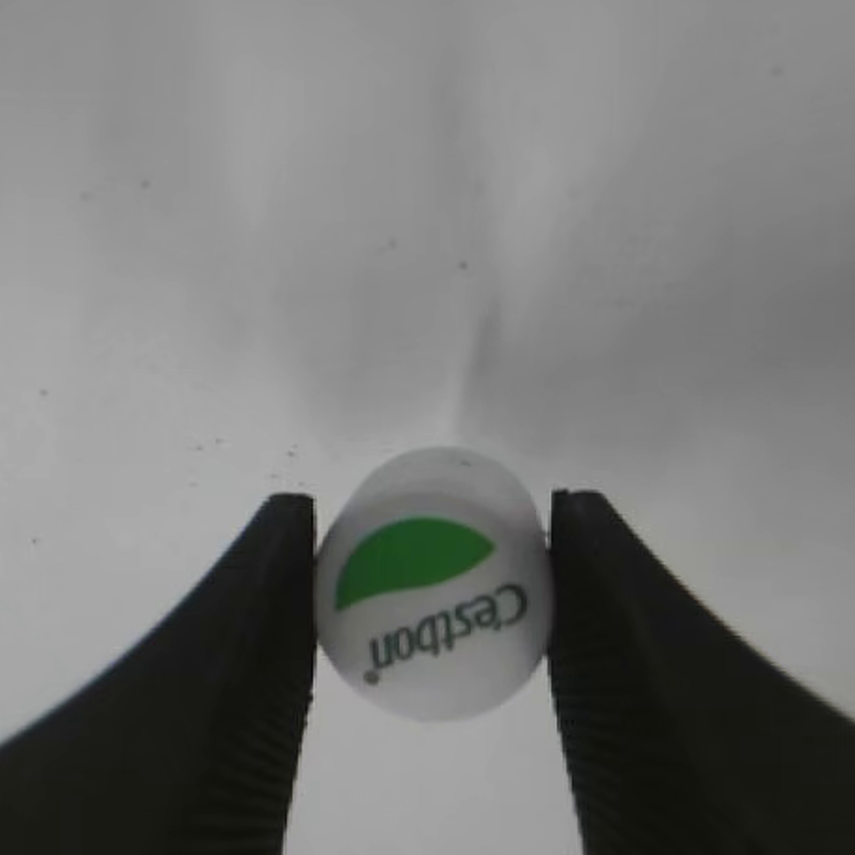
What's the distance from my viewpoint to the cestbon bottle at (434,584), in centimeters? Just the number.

10.4

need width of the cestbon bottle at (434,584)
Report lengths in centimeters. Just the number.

2.7

